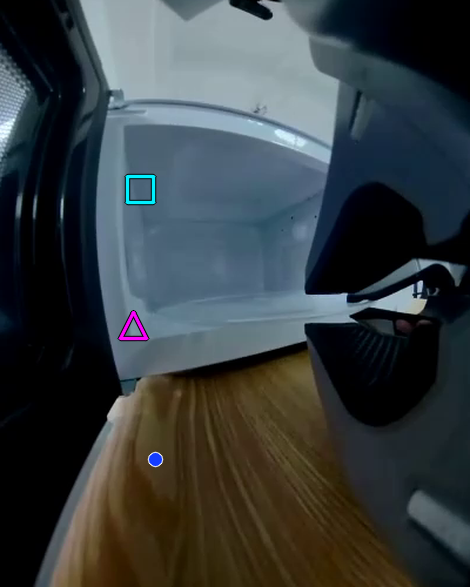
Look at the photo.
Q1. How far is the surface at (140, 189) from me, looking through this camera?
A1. 20.3 cm

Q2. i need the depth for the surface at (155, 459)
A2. 5.8 cm

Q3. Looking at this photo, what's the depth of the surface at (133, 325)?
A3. 10.4 cm

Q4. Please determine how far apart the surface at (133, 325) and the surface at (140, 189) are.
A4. 20.0 cm

